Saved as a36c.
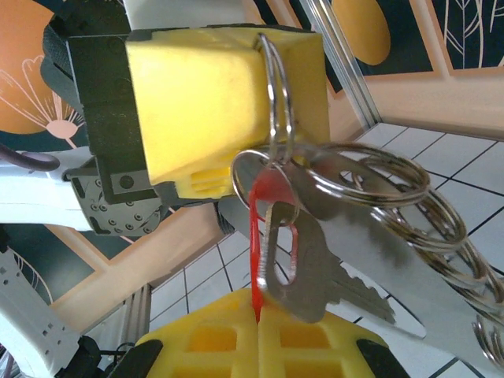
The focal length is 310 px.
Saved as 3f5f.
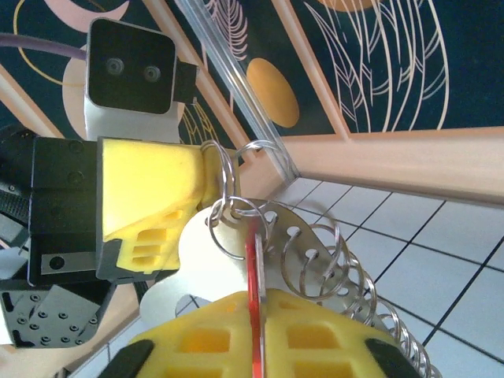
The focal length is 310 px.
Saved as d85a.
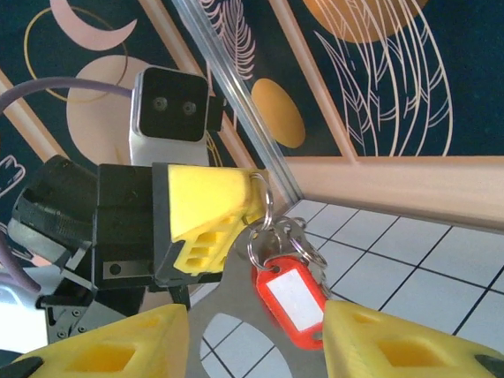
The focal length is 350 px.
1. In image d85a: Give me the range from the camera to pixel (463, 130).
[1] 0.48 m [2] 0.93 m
[1] 0.48 m
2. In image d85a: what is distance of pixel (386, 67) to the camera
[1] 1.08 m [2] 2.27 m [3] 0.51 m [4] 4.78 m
[3] 0.51 m
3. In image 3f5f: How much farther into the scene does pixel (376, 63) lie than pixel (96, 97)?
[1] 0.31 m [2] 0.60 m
[1] 0.31 m
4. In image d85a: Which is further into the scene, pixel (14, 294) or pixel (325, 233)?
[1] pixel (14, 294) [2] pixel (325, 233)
[2] pixel (325, 233)
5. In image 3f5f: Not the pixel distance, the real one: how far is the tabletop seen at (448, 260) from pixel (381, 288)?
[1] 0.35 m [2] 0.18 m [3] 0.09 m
[3] 0.09 m
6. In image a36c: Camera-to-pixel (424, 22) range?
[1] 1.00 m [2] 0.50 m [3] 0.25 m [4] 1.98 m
[2] 0.50 m
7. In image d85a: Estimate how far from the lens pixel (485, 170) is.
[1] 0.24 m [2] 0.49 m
[2] 0.49 m
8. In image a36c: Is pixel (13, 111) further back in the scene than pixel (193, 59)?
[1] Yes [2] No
[1] Yes
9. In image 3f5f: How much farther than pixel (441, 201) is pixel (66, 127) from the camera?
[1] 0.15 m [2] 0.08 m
[1] 0.15 m
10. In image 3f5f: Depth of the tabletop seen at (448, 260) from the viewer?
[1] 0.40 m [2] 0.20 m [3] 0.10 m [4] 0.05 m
[1] 0.40 m
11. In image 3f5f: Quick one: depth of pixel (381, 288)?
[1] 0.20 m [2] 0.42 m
[2] 0.42 m
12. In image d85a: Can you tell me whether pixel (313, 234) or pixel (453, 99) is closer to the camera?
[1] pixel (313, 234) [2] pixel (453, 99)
[2] pixel (453, 99)
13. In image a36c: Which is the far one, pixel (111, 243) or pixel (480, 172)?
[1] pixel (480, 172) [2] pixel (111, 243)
[2] pixel (111, 243)
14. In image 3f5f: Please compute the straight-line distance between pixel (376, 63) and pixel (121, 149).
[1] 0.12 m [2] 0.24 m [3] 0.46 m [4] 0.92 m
[3] 0.46 m
